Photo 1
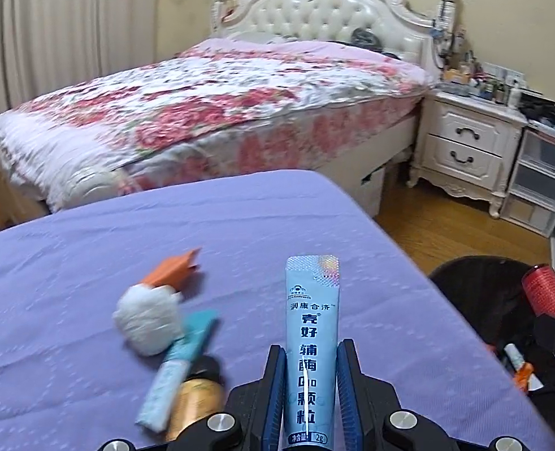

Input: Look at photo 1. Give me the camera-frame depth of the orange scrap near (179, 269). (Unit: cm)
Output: ~24.3 centimeters.
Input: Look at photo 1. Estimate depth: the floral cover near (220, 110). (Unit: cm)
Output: ~72.1 centimeters.
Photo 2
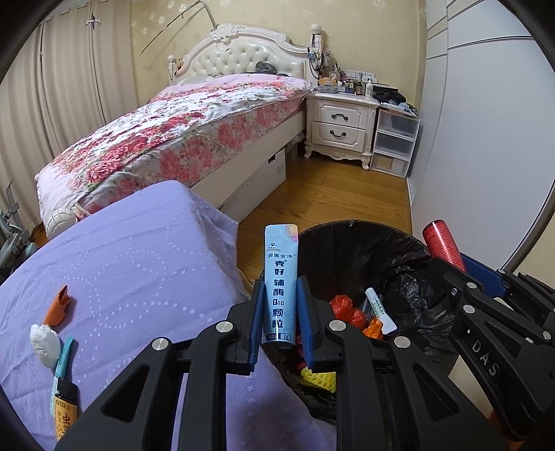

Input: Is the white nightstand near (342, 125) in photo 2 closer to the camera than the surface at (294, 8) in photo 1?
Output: Yes.
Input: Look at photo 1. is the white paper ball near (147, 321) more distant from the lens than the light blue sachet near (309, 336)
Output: Yes.
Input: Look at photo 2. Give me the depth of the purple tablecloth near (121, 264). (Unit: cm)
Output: ~17.3 centimeters.
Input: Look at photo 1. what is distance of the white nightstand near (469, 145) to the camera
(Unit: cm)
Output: ~149.9 centimeters.
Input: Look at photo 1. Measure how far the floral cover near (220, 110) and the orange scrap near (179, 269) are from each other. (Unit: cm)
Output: ~55.8 centimeters.
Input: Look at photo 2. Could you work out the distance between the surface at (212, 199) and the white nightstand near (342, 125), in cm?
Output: ~111.8 centimeters.
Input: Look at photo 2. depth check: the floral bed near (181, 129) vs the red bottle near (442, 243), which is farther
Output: The floral bed.
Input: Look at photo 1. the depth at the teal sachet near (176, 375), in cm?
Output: ~17.5 centimeters.
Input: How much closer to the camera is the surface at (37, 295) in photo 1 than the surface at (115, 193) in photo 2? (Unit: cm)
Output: 16.7 centimeters.
